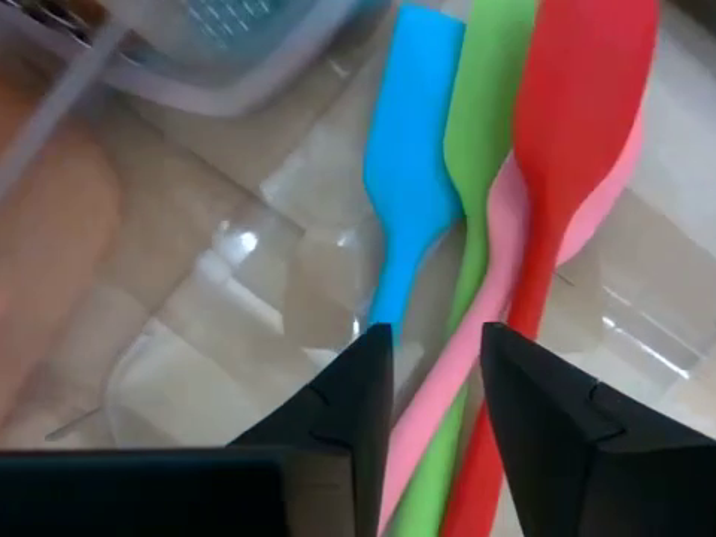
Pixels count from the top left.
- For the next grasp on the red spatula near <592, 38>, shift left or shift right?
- Right
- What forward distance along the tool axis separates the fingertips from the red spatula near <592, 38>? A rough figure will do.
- About 4 centimeters
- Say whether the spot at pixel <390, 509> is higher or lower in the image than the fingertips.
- Lower
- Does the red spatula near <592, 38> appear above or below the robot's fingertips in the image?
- Above
